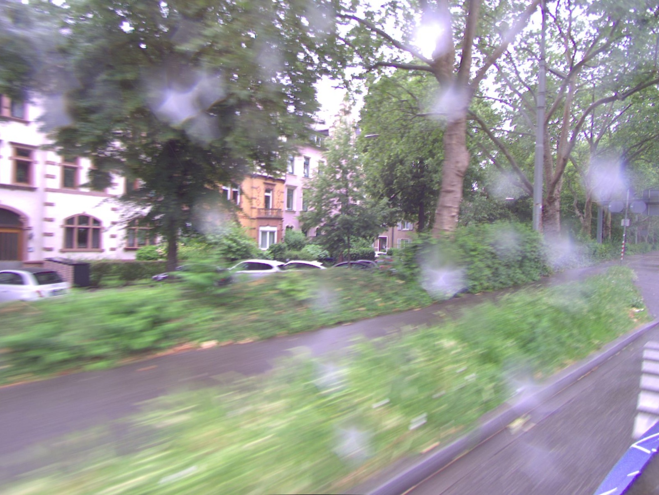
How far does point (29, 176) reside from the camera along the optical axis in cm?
2331

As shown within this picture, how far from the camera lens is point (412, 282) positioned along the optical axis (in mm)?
9471

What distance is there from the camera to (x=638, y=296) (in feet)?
33.5

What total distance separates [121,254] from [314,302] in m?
25.0

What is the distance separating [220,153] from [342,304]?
12.4 metres

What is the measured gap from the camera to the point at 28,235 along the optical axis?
2331 centimetres

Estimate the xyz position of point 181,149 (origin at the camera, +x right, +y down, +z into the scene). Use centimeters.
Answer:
(-545, -347, 1481)

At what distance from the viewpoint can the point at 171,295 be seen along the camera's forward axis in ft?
18.4

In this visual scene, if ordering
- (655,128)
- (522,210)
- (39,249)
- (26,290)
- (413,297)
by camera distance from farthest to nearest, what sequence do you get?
(522,210)
(655,128)
(39,249)
(26,290)
(413,297)

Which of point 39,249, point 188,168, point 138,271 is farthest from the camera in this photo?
point 39,249

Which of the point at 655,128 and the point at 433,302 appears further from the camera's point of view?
the point at 655,128

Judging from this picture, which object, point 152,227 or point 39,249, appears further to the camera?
point 39,249

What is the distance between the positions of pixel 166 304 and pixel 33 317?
1.39 meters

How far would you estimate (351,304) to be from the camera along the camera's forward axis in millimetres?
7357

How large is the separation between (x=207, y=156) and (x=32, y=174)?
13.7 metres

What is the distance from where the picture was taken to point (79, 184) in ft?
46.3

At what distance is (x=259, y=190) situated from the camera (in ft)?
121

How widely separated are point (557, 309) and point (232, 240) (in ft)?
71.3

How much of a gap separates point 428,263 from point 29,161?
80.1 feet

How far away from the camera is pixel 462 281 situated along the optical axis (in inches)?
413

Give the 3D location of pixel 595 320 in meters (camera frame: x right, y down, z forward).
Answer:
(4.27, 1.13, 6.72)

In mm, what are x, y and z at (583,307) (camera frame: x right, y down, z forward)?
(4078, 936, 6727)

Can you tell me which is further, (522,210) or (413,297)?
(522,210)
